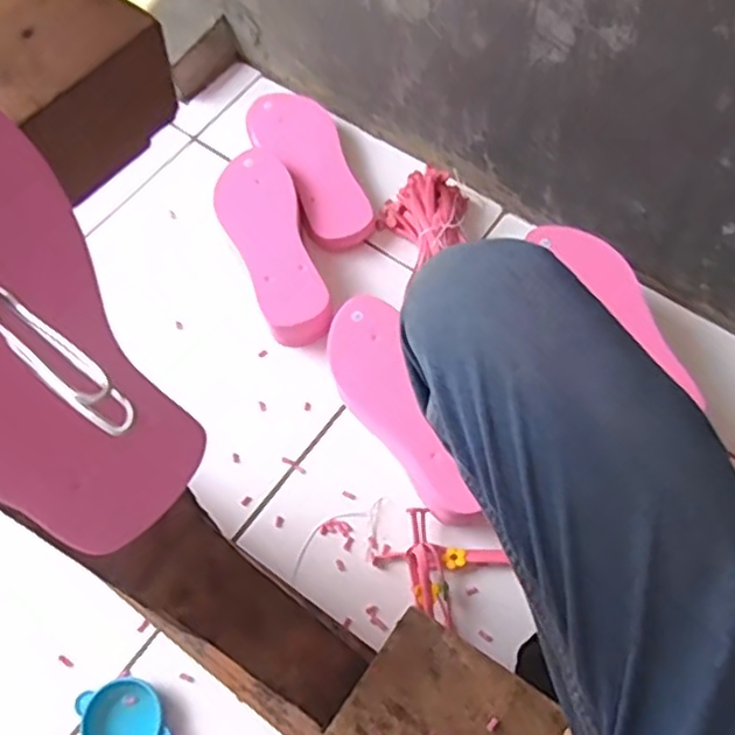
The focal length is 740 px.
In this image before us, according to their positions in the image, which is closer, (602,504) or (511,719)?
(602,504)

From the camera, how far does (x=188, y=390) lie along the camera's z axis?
78.7 cm

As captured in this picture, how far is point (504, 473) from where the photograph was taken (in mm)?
415

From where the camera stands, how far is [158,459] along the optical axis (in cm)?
33.2

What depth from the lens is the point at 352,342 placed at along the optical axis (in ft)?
2.435

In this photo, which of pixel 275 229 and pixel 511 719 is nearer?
pixel 511 719

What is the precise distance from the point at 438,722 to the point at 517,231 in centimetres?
55.7

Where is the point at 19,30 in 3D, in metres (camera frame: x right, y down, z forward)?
(-0.107, -0.104, 0.226)

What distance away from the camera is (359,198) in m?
0.866

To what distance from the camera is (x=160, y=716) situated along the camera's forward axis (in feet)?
2.098

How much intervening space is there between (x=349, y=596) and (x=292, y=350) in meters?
0.268

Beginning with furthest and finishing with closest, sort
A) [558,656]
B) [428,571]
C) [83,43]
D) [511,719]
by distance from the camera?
[428,571] → [511,719] → [558,656] → [83,43]

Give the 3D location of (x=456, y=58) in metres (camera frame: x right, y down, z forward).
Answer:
(0.093, -0.321, 0.765)

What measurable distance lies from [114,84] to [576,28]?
1.772 ft

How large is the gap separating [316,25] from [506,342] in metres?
0.611

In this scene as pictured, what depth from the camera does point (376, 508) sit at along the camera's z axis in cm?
72.7

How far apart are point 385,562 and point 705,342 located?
413mm

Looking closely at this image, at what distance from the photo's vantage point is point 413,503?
28.44 inches

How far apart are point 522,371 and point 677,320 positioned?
1.517ft

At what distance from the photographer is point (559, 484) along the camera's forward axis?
40.2cm

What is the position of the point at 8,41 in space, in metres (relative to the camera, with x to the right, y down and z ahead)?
(-0.109, -0.099, 0.224)

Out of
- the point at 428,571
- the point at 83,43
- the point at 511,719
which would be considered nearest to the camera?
the point at 83,43
